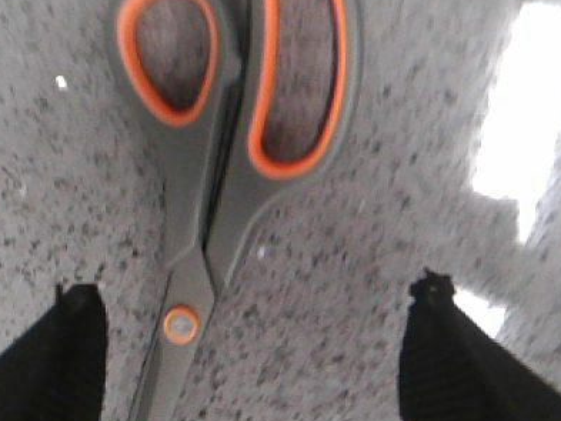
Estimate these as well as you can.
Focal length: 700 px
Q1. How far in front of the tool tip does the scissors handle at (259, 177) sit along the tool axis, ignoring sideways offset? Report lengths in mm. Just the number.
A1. 93

